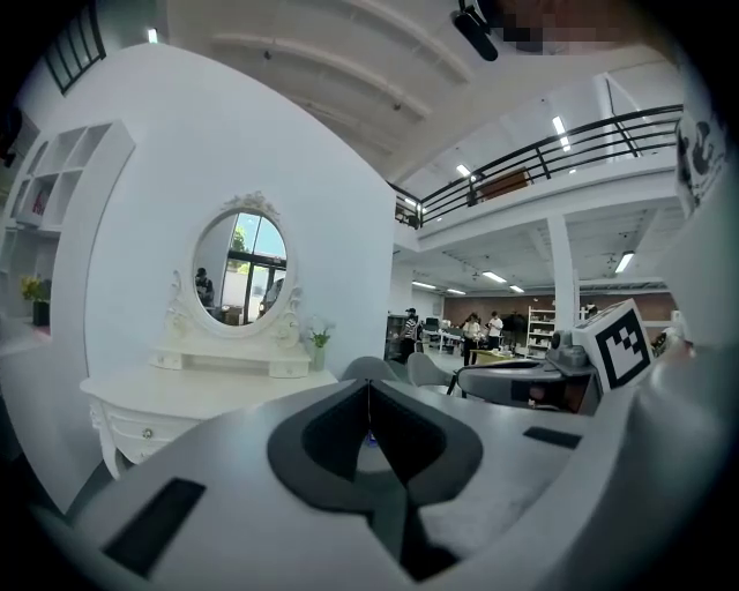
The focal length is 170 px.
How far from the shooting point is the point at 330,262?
3.200 ft

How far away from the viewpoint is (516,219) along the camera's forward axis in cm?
187.3

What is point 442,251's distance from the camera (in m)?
3.461

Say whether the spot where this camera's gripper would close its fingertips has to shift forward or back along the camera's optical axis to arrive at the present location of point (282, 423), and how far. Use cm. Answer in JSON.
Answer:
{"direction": "back", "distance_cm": 5.4}

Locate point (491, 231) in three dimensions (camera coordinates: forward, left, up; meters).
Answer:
(2.246, -1.834, 0.970)

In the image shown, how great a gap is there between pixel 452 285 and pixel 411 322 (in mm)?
1739

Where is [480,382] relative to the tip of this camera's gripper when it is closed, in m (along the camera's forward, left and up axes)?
(0.032, -0.099, -0.031)

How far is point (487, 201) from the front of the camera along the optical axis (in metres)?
2.211

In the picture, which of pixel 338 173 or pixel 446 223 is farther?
pixel 446 223

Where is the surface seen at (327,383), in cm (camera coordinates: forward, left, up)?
(73.7, 19.5, -40.6)

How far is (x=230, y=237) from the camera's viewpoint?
0.717 metres

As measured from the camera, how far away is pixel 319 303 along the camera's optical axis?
933 mm

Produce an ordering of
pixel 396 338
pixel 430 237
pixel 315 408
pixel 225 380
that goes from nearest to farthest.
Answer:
pixel 315 408
pixel 225 380
pixel 430 237
pixel 396 338

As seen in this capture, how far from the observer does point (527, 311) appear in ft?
13.941

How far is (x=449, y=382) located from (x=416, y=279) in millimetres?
3579

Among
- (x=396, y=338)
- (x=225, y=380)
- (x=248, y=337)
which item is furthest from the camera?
(x=396, y=338)

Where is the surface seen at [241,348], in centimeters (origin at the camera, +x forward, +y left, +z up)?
(70.1, 60.7, -25.0)

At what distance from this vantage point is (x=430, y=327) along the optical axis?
4.747 m

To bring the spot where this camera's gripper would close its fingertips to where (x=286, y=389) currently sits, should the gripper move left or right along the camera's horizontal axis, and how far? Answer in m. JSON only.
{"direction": "left", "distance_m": 0.342}

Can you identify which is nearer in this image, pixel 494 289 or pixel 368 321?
pixel 368 321

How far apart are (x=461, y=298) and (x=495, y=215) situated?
3.262m

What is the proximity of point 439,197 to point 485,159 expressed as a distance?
1.513 meters

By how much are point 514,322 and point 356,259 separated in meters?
5.672

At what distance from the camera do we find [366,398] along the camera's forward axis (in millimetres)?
97

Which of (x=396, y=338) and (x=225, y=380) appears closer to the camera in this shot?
(x=225, y=380)

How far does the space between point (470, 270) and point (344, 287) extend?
14.119ft

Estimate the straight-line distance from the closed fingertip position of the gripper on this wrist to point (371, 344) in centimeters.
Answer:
106.2
